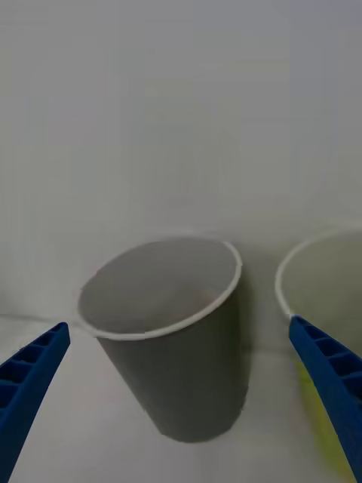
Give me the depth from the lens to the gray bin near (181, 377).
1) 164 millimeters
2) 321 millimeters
2
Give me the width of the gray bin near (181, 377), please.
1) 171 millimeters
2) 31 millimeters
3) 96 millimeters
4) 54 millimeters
1
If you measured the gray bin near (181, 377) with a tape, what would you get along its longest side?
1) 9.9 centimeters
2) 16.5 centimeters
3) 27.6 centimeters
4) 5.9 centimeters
3
